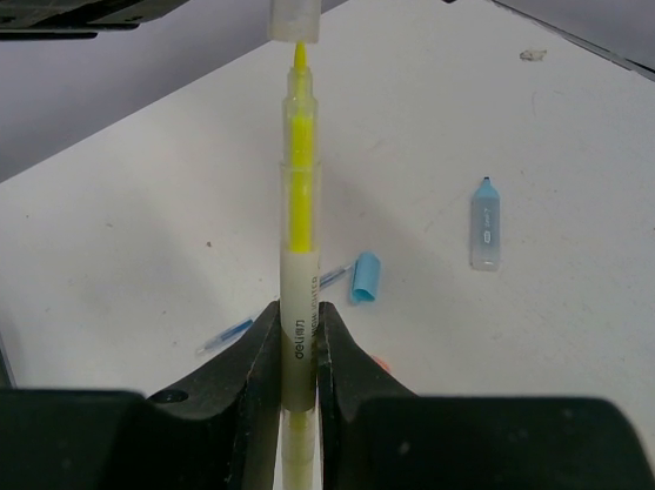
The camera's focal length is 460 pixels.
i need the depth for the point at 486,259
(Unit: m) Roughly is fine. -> 0.40 metres
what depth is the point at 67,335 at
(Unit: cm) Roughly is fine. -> 41 centimetres
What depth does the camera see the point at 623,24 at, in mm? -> 545 millimetres
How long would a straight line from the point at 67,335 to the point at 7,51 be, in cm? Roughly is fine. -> 33 centimetres
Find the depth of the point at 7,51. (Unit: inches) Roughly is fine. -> 20 inches
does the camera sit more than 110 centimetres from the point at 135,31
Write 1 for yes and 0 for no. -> 0
